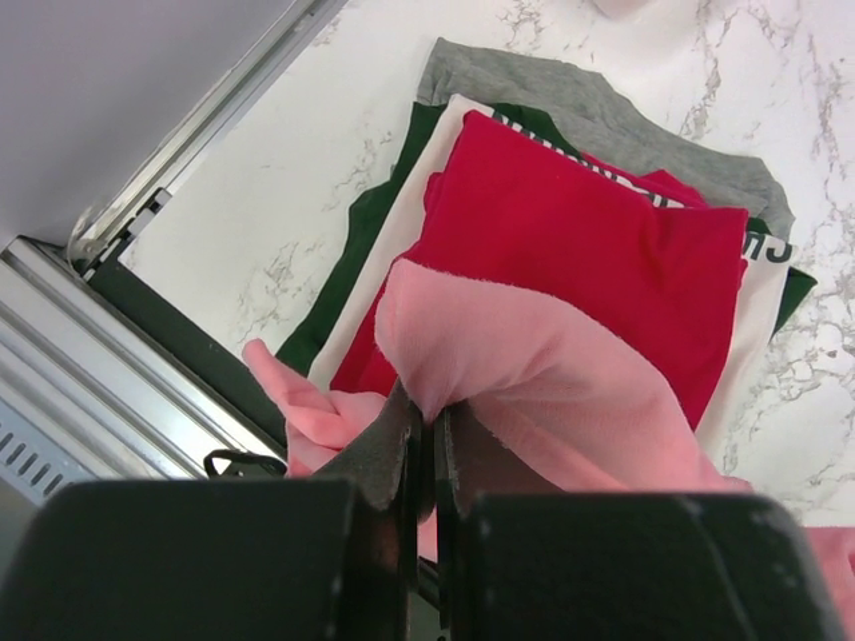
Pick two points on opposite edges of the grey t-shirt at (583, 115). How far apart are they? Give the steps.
Real size ≈ 28.2 cm
Opposite edges: (428, 56), (784, 192)
Size in pixels = √((784 − 428)² + (192 − 56)²) = 381 px
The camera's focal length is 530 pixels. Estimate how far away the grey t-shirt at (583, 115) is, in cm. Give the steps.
Depth = focal length × real size ÷ size in pixels = 530 × 28.2 ÷ 381 = 39.2 cm
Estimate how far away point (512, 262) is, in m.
0.291
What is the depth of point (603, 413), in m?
0.148
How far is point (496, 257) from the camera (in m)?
0.290
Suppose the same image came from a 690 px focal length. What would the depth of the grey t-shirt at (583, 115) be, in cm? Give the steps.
Depth = focal length × real size ÷ size in pixels = 690 × 28.2 ÷ 381 = 51.1 cm
